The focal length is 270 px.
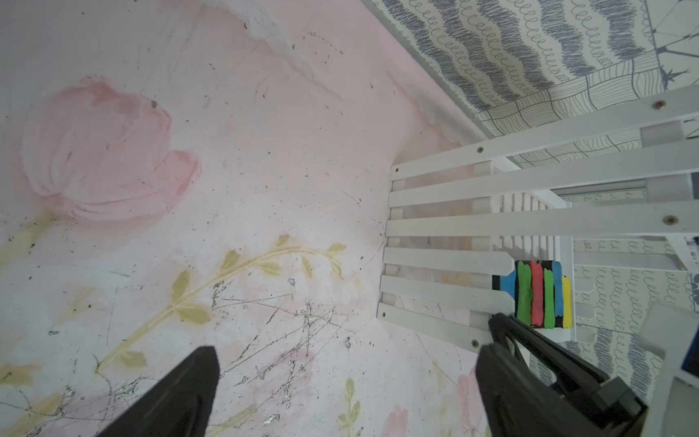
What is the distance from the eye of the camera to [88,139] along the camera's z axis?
0.691 ft

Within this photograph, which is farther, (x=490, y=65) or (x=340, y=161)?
(x=490, y=65)

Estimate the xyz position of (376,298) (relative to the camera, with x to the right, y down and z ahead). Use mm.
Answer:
(37, 103, 387)

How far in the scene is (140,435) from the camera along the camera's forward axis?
0.210 feet

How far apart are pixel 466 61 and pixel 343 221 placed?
1.235 feet

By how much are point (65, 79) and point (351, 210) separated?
0.288m

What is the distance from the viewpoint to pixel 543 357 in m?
0.225

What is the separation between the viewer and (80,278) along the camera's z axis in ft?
0.679

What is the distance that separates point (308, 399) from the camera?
31.8 centimetres

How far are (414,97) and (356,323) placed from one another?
1.145 ft

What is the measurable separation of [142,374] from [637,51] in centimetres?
72.2

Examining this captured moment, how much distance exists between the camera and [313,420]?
12.61 inches

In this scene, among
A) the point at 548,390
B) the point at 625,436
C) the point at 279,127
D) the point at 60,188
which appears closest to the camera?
the point at 548,390

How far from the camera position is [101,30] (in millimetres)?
216

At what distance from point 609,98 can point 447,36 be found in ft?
1.047

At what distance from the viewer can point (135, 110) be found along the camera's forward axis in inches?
9.03

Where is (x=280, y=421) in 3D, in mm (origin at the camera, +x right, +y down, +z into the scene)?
(-72, 198, 297)

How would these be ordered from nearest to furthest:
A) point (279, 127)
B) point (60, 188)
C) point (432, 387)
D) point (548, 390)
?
point (548, 390) → point (60, 188) → point (279, 127) → point (432, 387)

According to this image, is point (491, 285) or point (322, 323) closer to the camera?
point (491, 285)

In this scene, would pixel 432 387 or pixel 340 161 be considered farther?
pixel 432 387

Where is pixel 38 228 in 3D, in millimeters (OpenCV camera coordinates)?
(-221, 6, 194)

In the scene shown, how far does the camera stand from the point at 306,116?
0.331 metres

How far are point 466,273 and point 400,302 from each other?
116mm
